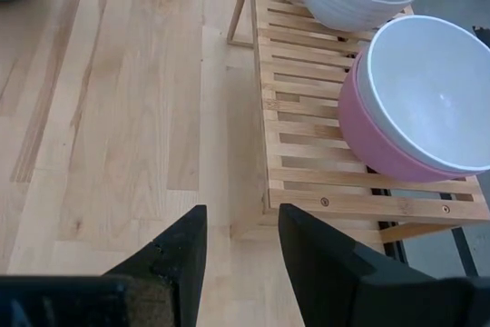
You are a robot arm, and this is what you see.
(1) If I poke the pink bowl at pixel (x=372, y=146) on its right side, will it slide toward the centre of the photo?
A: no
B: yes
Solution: B
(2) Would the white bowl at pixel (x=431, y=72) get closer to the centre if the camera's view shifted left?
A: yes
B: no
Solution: B
